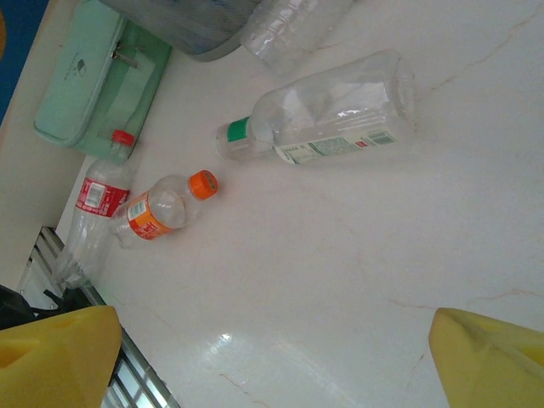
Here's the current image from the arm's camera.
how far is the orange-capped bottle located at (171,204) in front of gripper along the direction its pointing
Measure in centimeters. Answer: Still 26.9 centimeters.
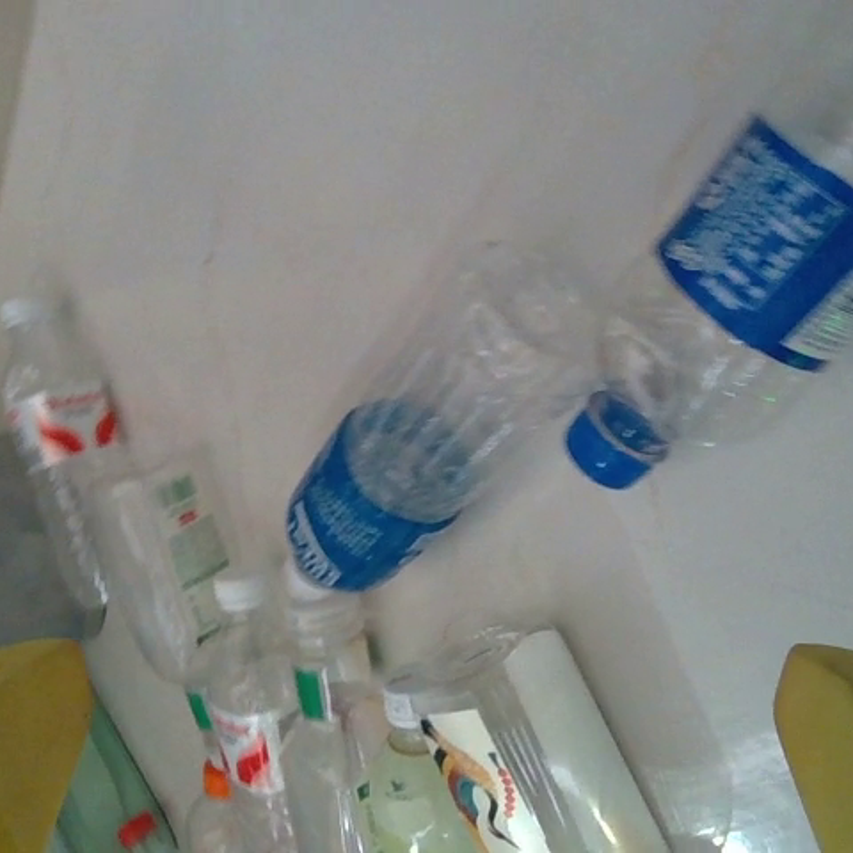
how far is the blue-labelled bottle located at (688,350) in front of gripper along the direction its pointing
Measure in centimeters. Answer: Still 10.8 centimeters.
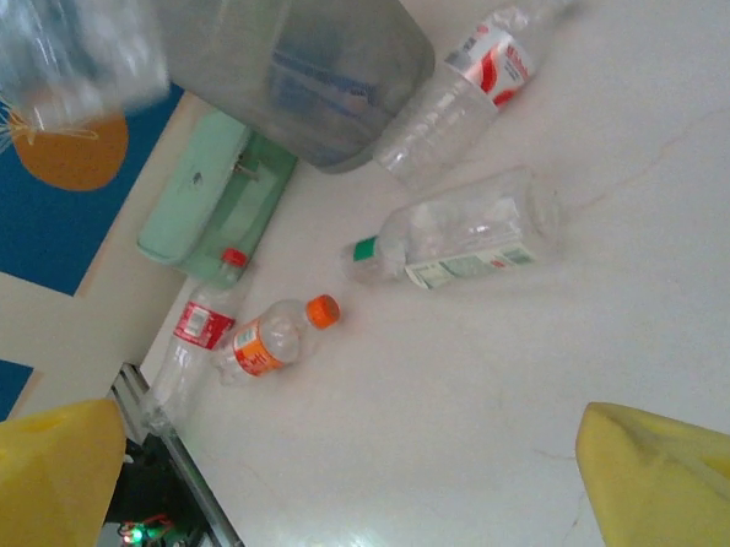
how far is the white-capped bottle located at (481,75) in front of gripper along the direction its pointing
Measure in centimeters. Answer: Still 37.2 centimeters.
